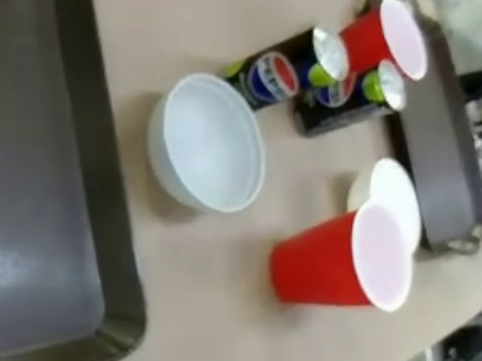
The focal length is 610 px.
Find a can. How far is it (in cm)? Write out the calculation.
Pixel: (307, 59)
Edge pixels: (277, 45), (297, 93)
Size in the image = √((297 - 277)² + (93 - 45)²) = 52 px
True size ≈ 5.0 cm
Depth = focal length · true size / size in the image = 610 · 5.0 / 52 = 58.7 cm
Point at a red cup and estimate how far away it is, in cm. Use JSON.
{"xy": [353, 258], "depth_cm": 49.8}
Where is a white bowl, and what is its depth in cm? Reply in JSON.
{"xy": [206, 149], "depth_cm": 54.5}
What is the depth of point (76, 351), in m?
0.408
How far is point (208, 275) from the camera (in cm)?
52.7
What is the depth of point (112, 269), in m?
0.442
